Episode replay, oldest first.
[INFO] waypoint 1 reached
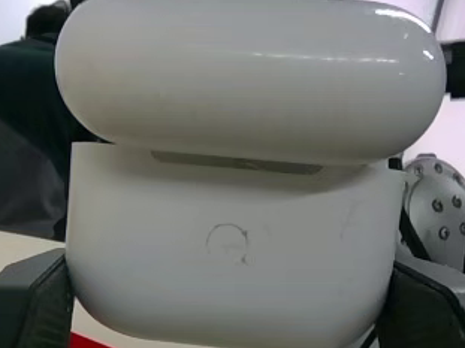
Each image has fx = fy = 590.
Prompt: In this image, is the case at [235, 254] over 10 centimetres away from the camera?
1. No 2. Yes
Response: 1

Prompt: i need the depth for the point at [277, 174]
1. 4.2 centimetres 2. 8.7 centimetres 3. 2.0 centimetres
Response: 2

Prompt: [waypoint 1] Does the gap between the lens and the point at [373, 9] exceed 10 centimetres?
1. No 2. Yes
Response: 1

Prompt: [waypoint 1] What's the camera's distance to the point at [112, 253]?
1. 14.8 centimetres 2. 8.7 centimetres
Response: 2

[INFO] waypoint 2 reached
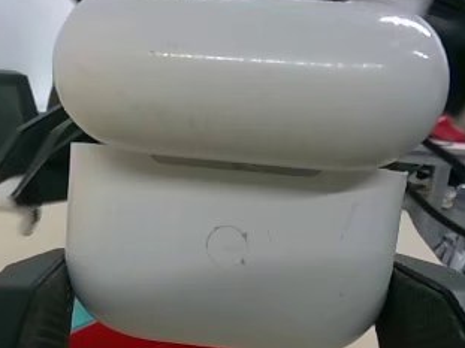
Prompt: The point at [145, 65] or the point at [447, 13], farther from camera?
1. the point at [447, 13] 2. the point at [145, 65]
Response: 1

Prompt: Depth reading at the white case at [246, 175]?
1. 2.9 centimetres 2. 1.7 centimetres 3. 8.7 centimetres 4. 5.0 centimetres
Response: 3

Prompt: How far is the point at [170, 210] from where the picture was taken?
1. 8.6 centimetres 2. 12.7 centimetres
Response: 1

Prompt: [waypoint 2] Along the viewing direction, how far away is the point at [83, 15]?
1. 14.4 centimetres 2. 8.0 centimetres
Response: 2

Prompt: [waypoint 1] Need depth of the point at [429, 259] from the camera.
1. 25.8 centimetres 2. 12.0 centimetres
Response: 1

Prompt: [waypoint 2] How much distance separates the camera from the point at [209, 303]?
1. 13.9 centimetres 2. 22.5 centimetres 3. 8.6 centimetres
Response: 3

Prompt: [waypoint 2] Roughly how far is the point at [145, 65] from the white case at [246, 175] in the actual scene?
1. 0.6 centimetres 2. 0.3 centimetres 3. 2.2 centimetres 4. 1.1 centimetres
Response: 3

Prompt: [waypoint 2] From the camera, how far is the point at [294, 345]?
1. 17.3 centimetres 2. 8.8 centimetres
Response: 2

